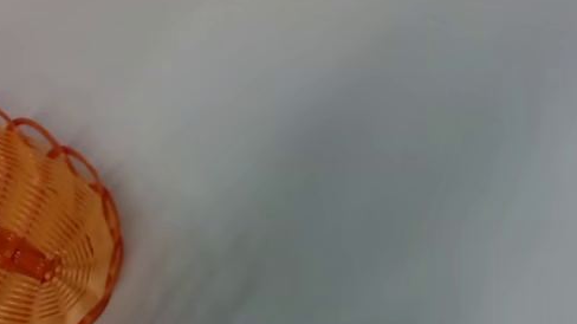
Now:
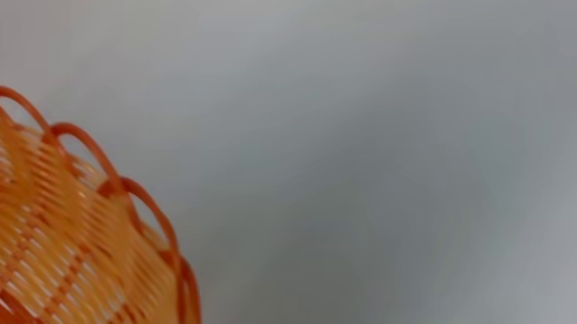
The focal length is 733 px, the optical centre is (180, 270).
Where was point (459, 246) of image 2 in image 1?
[393, 209]
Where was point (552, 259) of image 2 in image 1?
[480, 214]
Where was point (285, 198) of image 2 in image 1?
[229, 177]
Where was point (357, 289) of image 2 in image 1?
[302, 257]
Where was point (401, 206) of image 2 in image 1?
[337, 176]
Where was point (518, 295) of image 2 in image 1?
[451, 250]
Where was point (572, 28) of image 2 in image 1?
out of view
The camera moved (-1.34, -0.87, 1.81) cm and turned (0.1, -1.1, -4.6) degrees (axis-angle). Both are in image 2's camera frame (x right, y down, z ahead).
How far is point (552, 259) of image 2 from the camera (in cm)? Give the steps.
In image 1: (480, 214)
Lens distortion: small
Corrected for the turn = (480, 214) rotated by (-0.1, 1.1, 4.6) degrees = (500, 240)
Disparity in x = 500 - 552 = -52 px
Pixels from centre = 500 - 180 = 320 px
Depth = (focal length × move right - pixels from centre × move ahead) / disparity = (733 × (-1.34) - 320 × 1.81) / (-52) = (-982.22 - 579.2) / (-52) = -1561.42 / (-52) = 30.0 cm
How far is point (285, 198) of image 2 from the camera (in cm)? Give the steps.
In image 1: (229, 177)
Lens distortion: small
Corrected for the turn = (229, 177) rotated by (-0.1, 1.1, 4.6) degrees = (250, 183)
Disparity in x = 250 - 285 = -35 px
Pixels from centre = 250 - 180 = 70 px
Depth = (focal length × move right - pixels from centre × move ahead) / disparity = (733 × (-1.34) - 70 × 1.81) / (-35) = (-982.22 - 126.7) / (-35) = -1108.92 / (-35) = 31.7 cm
